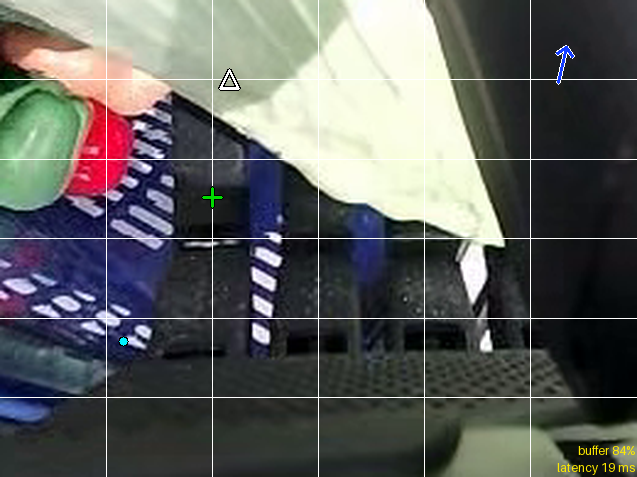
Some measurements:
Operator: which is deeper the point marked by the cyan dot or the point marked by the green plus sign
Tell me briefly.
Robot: the point marked by the cyan dot
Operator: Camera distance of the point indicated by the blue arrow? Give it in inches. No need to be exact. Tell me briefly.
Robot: Roughly 2 inches from the viewpoint.
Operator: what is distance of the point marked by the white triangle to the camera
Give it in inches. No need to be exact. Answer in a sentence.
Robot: Its depth is about 5 inches.
